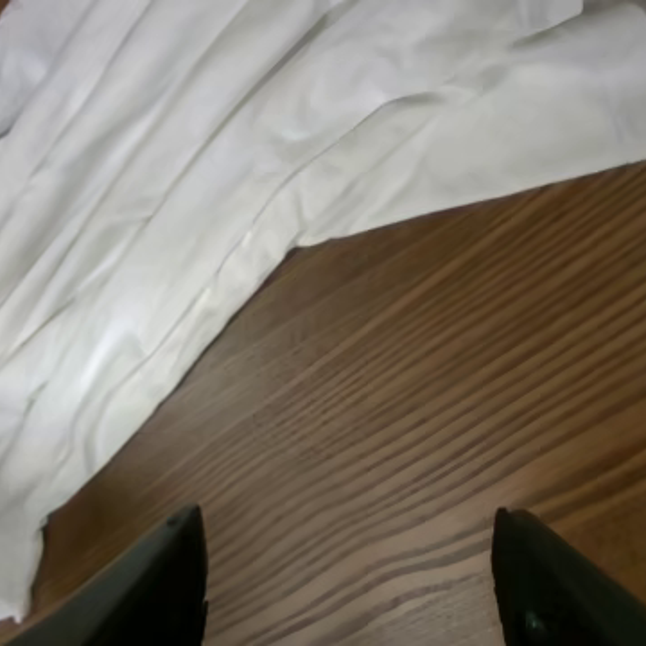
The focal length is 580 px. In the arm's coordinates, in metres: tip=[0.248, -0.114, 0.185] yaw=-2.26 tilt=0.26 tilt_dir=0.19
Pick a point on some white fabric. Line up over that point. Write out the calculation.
White fabric: at (38, 243)
Going straight down, the gripper lands at: (448, 290)
Error right in the image ≈ -0.229 m
Error up in the image ≈ 0.016 m
Image right, in the arm's axes = (cos(yaw), sin(yaw)) = (cos(-2.26), sin(-2.26)) = (-0.636, -0.772)
Image up, in the arm's axes = (-sin(yaw), cos(yaw)) = (0.772, -0.636)
Move = error right × image right + error up × image up = -0.229 × (-0.636, -0.772) + 0.016 × (0.772, -0.636) = (0.158, 0.167) m
New position = tip + move = (0.248, -0.114) + (0.158, 0.167) = (0.406, 0.053) m
Length of the move = √(0.158² + 0.167²) = 0.230 m
Lined up already (within 0.02 m)? 0.230 ≥ 0.02, so no
